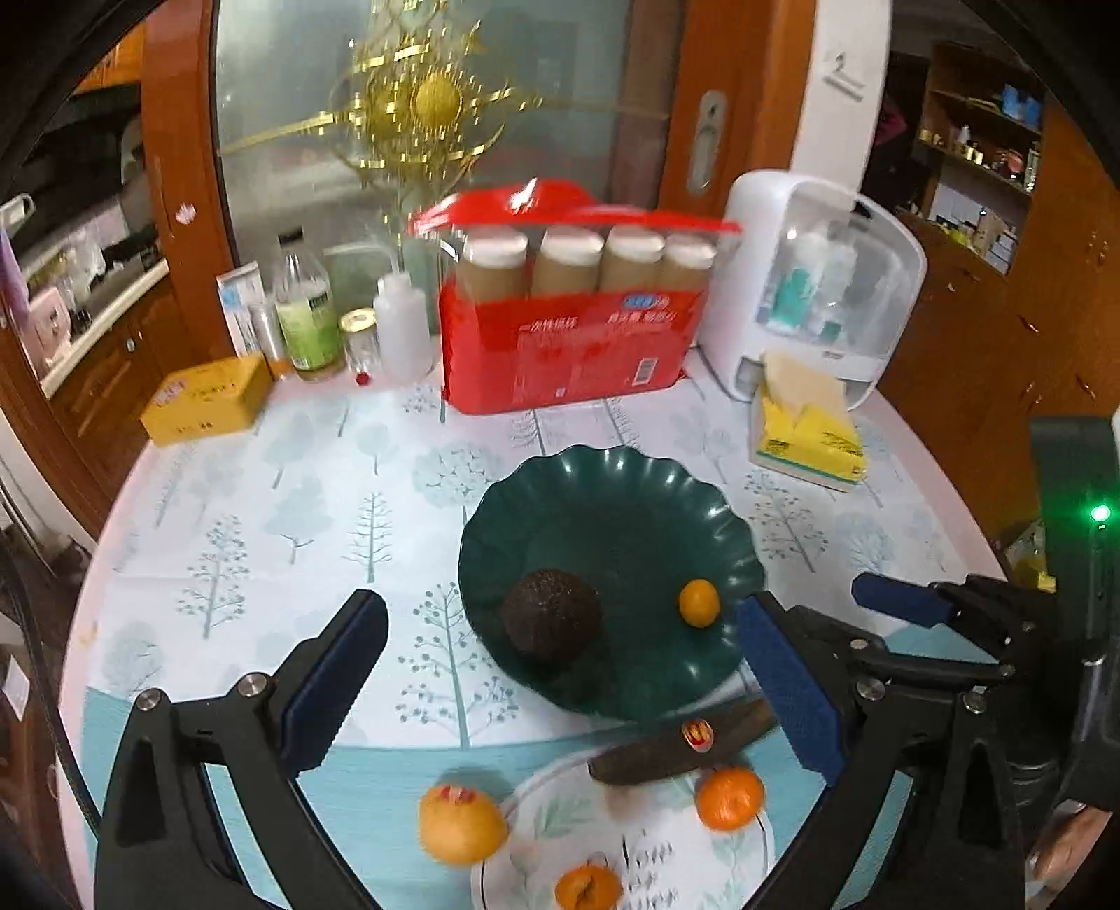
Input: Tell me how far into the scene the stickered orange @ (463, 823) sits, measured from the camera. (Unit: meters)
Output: 0.17
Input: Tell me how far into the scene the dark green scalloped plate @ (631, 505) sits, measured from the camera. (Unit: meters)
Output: 0.38
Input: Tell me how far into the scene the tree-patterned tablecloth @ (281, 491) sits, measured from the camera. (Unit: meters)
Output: 0.36
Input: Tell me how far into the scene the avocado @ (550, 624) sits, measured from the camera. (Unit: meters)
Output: 0.25
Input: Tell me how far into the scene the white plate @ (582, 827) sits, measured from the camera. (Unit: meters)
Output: 0.20
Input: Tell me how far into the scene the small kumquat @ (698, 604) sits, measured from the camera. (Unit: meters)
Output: 0.29
